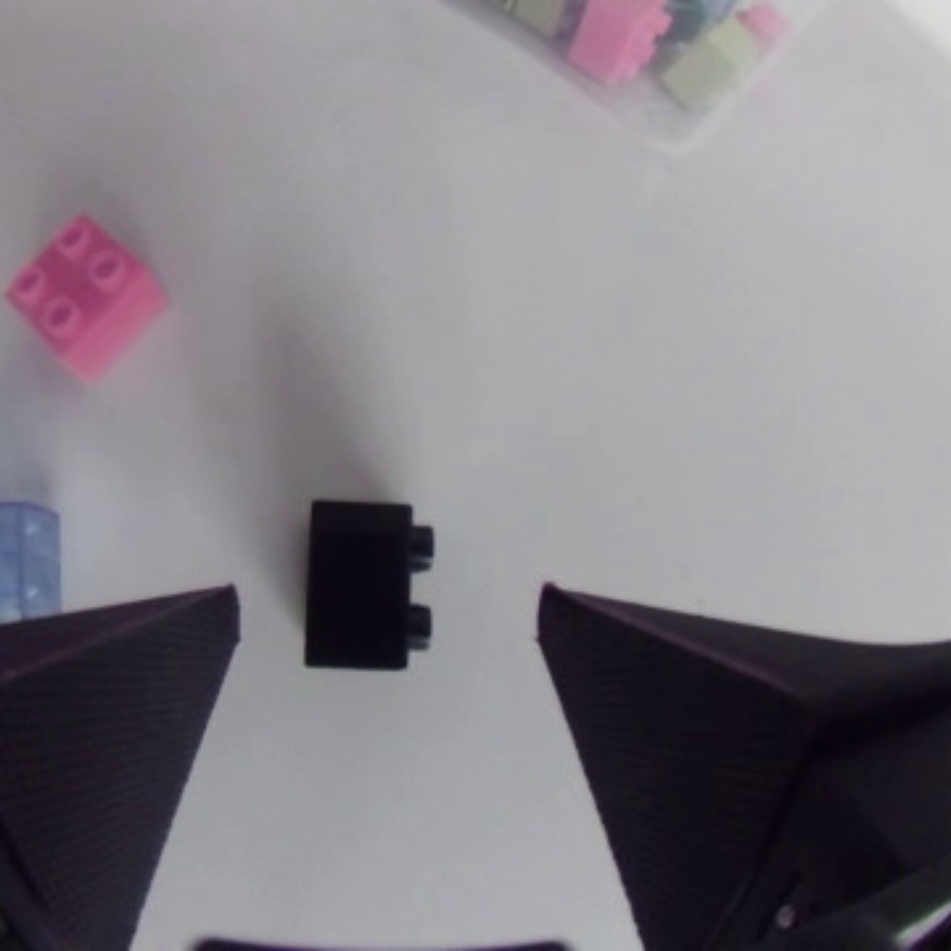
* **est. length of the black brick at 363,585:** 3.1 centimeters
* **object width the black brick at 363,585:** 1.9 centimeters
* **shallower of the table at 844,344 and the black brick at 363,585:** the black brick
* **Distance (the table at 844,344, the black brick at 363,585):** 18.4 centimeters
